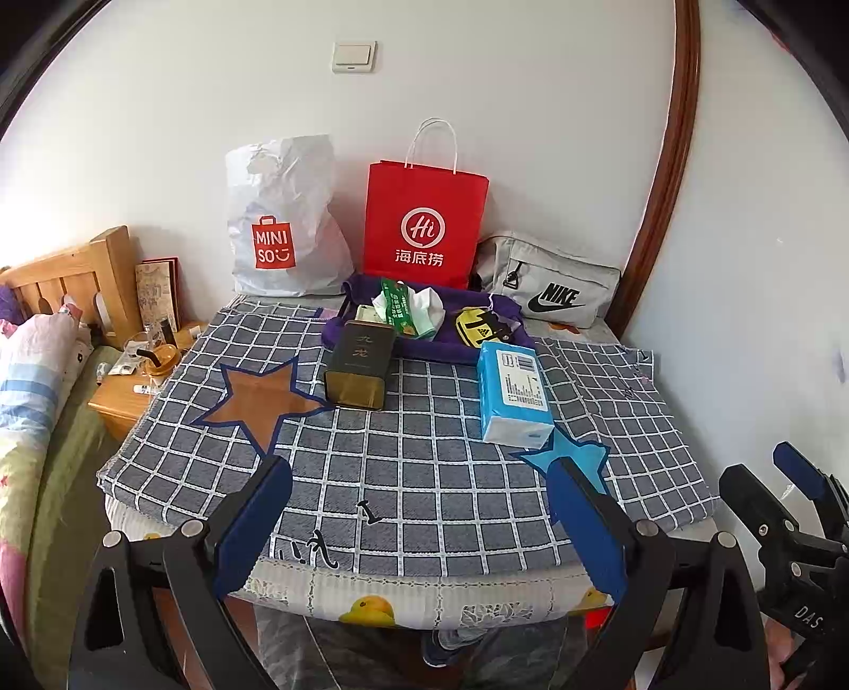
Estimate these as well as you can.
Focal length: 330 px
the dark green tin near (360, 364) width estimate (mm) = 77
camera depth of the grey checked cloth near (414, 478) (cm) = 36
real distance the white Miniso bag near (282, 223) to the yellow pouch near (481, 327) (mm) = 405
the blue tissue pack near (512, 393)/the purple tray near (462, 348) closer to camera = blue tissue pack
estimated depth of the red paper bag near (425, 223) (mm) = 591
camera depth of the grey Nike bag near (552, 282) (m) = 0.65
